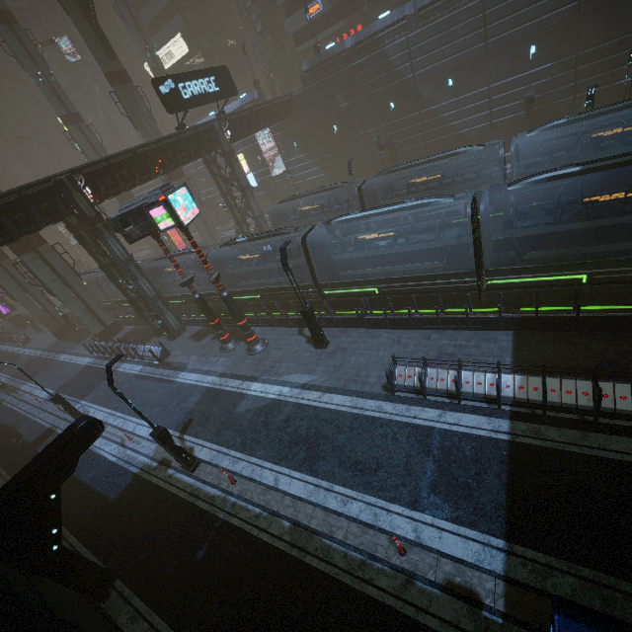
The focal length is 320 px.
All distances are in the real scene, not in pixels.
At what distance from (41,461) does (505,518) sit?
12.6 metres

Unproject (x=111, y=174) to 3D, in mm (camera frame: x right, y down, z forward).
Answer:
(-13070, -9039, 20156)

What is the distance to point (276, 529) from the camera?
995 centimetres

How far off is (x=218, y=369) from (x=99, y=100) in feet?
255

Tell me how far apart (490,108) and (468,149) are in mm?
16852

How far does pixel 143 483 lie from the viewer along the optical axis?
13.5m

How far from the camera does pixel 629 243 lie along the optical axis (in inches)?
422

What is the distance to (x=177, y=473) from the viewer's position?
1334 cm

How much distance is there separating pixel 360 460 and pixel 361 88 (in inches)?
1380

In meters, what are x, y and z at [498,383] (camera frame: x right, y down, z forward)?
(5.64, 2.10, 9.79)

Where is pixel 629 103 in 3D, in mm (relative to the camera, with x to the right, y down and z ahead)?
(13689, -9291, 13797)

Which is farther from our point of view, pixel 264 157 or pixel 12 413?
pixel 264 157

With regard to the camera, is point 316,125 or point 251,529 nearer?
point 251,529

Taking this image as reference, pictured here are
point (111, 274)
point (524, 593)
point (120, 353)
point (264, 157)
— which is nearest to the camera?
point (524, 593)

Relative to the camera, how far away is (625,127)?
44.9 feet

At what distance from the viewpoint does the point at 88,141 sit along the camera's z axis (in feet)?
121

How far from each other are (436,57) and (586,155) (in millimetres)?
20219

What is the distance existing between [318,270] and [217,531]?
12.5m

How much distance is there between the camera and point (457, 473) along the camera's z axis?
933cm

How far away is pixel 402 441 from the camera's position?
10.8 m

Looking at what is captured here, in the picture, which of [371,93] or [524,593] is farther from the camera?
[371,93]

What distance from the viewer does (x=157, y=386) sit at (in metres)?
19.5

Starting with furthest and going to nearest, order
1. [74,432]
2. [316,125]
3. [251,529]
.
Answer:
[316,125], [251,529], [74,432]
